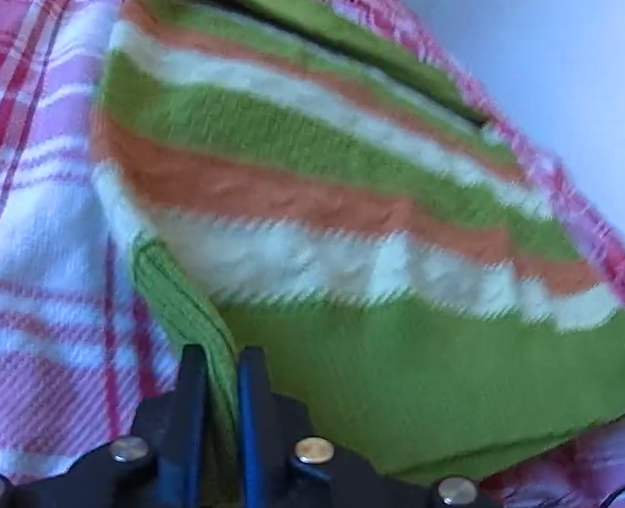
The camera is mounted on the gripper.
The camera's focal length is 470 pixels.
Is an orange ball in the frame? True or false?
false

